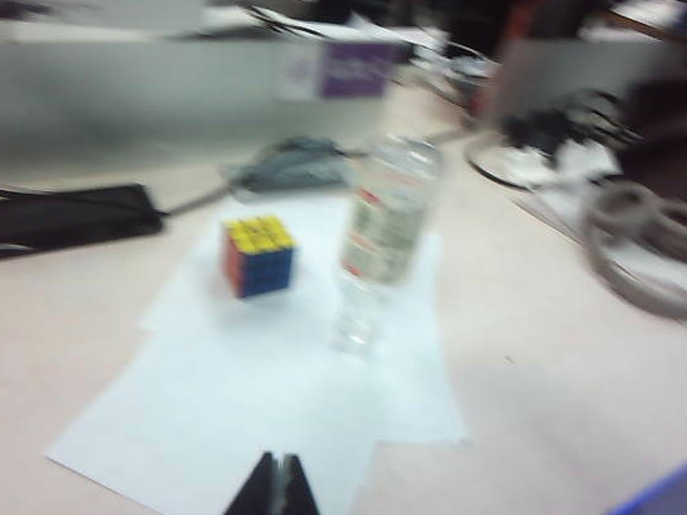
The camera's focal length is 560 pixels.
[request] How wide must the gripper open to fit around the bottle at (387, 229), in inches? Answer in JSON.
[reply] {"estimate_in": 2.1}
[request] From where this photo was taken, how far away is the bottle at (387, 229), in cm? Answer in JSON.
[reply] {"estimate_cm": 42.1}
